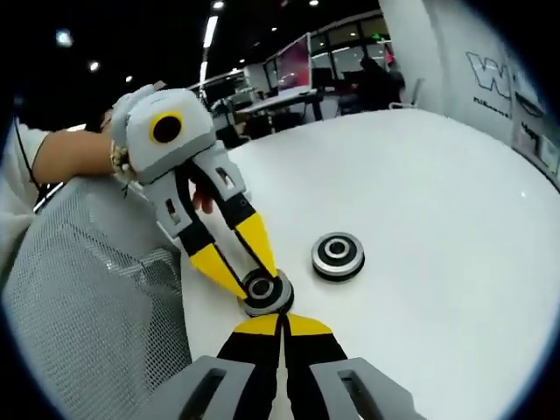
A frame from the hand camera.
Please tell me whether the spot at (423, 228) or the spot at (303, 208) is farther from the camera.
the spot at (303, 208)
If I'm looking through this camera, how far away is the spot at (286, 163) (inches)?
13.4 inches
Is the spot at (178, 206) nearer the camera than the spot at (191, 128), or is it the reverse?
the spot at (191, 128)
